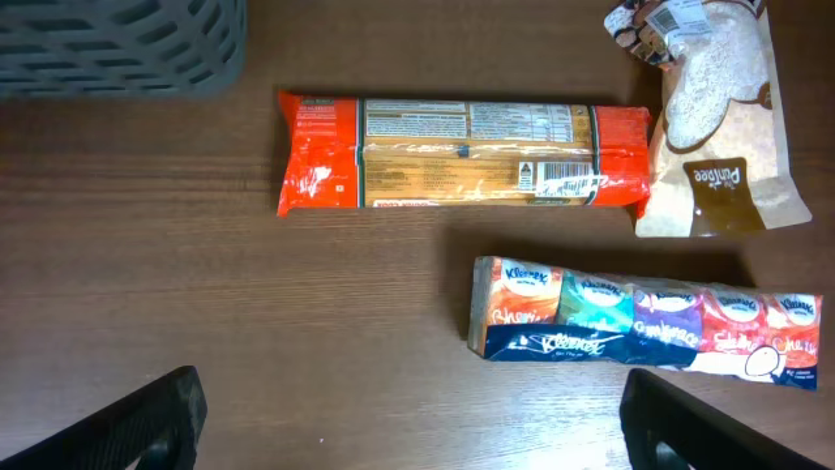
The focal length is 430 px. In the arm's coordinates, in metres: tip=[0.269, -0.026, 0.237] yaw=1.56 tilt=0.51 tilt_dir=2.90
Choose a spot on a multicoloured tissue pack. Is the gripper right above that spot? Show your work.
Multicoloured tissue pack: at (552, 313)
Going straight down, the gripper lands at: (376, 297)
Offset right in the picture ≈ 0.118 m
Offset up in the picture ≈ -0.007 m
Picture right, in the arm's axes = (cos(yaw), sin(yaw)) = (cos(1.56), sin(1.56)) = (0.011, 1.000)
Picture up, in the arm's axes = (-sin(yaw), cos(yaw)) = (-1.000, 0.011)
Move = offset right × picture right + offset up × picture up = 0.118 × (0.011, 1.000) + (-0.007) × (-1.000, 0.011) = (0.008, 0.118) m
New position = tip + move = (0.269, -0.026) + (0.008, 0.118) = (0.277, 0.092) m
Distance to move = √(0.008² + 0.118²) = 0.118 m
Lined up (within 0.02 m)? 0.118 ≥ 0.02, so no
